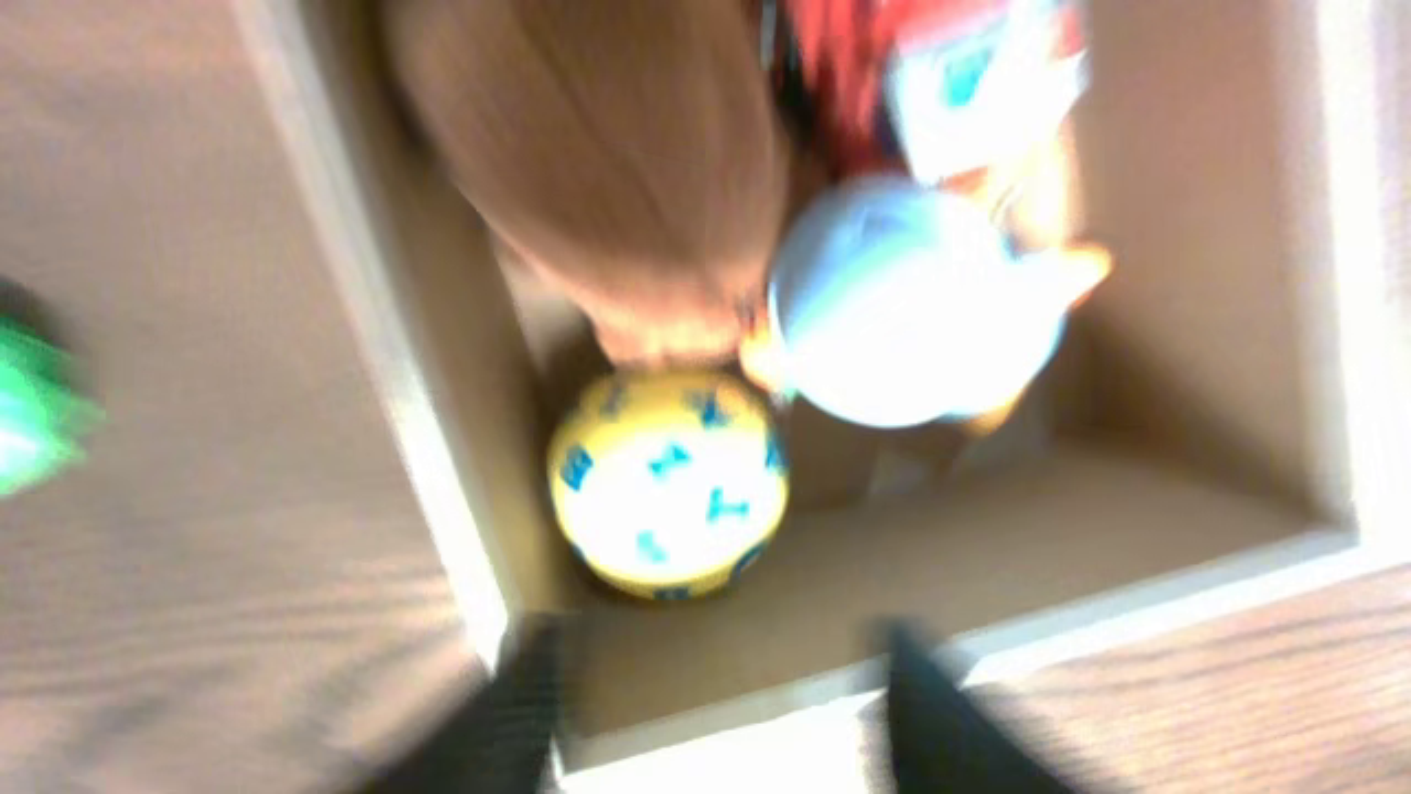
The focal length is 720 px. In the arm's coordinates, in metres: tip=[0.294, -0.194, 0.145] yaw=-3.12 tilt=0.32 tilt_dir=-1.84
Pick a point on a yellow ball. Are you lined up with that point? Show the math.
Yellow ball: at (669, 473)
Where the gripper would land: (676, 484)
Error right in the image ≈ -0.002 m
Error up in the image ≈ 0.003 m
Image right, in the arm's axes = (cos(yaw), sin(yaw)) = (cos(-3.12), sin(-3.12)) = (-1.000, -0.022)
Image up, in the arm's axes = (-sin(yaw), cos(yaw)) = (0.022, -1.000)
Move = error right × image right + error up × image up = -0.002 × (-1.000, -0.022) + 0.003 × (0.022, -1.000) = (0.002, -0.003) m
Target = tip + move = (0.294, -0.194) + (0.002, -0.003) = (0.296, -0.197) m
Length of the move = √(0.002² + (-0.003)²) = 0.004 m
Lined up (within 0.02 m)? 0.004 < 0.02, so yes
